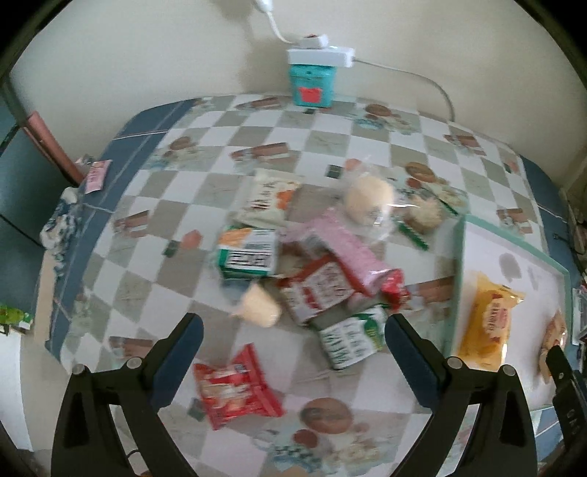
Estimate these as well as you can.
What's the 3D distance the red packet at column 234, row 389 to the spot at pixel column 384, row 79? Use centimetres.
53.8

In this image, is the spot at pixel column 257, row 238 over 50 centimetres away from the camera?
Nope.

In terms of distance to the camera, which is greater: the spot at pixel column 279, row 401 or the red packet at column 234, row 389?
spot at pixel column 279, row 401

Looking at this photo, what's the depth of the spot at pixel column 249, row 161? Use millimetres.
316

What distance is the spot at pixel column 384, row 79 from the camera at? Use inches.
12.7

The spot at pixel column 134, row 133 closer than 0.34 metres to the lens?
Nope.

